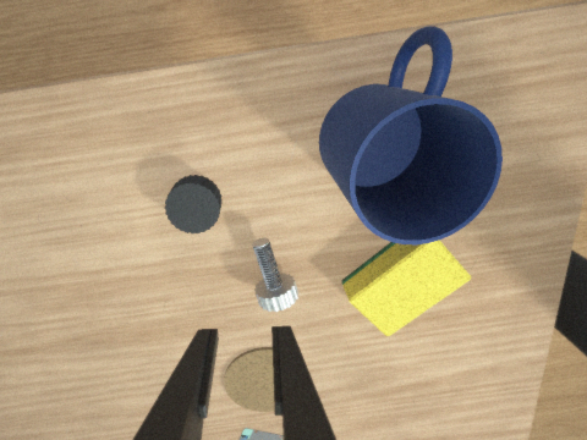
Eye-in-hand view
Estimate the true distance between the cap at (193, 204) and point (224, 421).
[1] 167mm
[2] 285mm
2
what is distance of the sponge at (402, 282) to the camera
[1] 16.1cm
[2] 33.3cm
2
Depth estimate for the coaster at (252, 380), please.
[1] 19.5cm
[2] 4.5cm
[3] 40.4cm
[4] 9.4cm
3
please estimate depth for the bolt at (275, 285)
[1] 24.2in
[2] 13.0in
2
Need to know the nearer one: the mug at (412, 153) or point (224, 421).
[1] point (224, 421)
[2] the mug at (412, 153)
2
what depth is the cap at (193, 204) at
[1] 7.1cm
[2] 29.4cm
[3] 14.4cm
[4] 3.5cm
2
